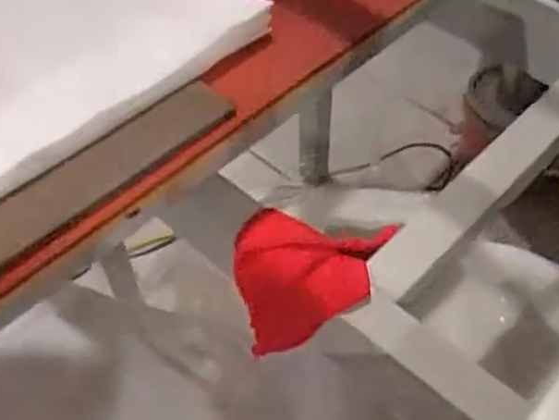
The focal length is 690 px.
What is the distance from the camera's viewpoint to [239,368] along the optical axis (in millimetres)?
735

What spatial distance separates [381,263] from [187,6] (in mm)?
265

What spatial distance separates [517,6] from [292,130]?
1.882 ft

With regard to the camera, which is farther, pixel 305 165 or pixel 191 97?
pixel 305 165

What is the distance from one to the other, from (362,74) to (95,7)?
40.00 inches

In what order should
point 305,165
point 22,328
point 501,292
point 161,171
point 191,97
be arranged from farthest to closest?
point 305,165
point 501,292
point 22,328
point 191,97
point 161,171

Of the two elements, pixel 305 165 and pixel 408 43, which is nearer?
pixel 305 165

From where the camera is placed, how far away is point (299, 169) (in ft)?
4.322

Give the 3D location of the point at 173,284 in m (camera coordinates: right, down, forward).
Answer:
(-0.155, 0.109, 1.011)

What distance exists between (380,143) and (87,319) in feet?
3.352

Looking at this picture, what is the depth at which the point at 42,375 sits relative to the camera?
677mm

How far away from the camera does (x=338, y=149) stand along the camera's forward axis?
1624 millimetres

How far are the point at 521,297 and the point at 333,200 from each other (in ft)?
1.027

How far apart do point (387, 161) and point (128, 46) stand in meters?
1.178

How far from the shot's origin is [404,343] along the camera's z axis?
0.489 meters

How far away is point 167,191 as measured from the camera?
1.509 ft

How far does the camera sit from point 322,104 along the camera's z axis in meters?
1.170

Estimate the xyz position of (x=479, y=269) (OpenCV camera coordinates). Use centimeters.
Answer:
(23.0, 6.9, 78.0)

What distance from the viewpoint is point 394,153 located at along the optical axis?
5.399 feet

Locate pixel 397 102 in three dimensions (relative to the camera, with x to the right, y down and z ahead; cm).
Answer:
(27.4, -25.0, 158.0)

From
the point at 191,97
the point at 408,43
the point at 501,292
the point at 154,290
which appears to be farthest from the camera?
the point at 408,43

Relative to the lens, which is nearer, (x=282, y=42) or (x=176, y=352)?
(x=282, y=42)

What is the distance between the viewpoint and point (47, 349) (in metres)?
0.692
